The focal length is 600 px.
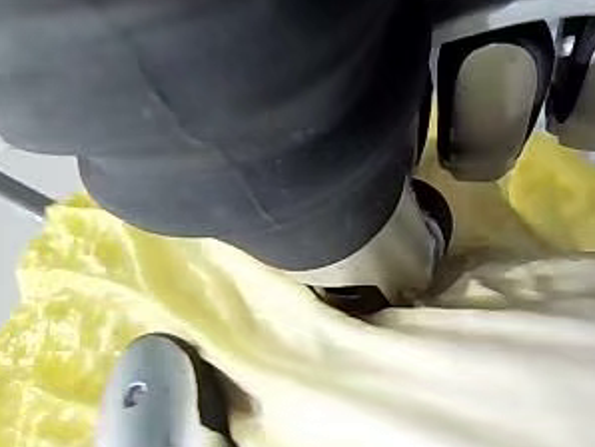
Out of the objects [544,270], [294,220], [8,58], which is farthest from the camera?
[544,270]

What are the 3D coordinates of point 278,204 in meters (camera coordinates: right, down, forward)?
(-0.002, -0.002, 0.068)

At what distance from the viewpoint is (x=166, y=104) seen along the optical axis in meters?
0.054

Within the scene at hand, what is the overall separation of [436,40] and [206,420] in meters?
0.099

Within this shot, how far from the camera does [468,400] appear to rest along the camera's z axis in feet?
0.287

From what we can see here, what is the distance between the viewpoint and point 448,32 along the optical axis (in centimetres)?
7.1

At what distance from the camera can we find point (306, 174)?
63 mm

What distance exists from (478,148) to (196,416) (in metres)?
0.084

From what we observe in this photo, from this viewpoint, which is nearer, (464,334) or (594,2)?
(594,2)

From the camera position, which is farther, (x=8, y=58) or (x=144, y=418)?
(x=144, y=418)

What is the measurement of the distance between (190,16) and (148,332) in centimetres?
10.7

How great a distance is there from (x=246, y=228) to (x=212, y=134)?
0.69 inches

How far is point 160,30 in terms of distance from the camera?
5.0 cm

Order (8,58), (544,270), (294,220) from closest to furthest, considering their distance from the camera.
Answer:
(8,58) → (294,220) → (544,270)

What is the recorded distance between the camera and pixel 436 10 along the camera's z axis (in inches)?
2.61

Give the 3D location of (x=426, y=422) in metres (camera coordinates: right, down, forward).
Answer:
(0.020, 0.031, 0.090)

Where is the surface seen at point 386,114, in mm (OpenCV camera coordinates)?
(9, -11, 61)

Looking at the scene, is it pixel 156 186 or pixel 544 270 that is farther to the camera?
pixel 544 270

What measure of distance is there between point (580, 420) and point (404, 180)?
0.131 feet

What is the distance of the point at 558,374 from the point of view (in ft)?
0.266

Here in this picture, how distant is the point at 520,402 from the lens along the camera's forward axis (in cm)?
8.2

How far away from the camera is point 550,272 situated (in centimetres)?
10.2

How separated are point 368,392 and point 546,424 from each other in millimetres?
35
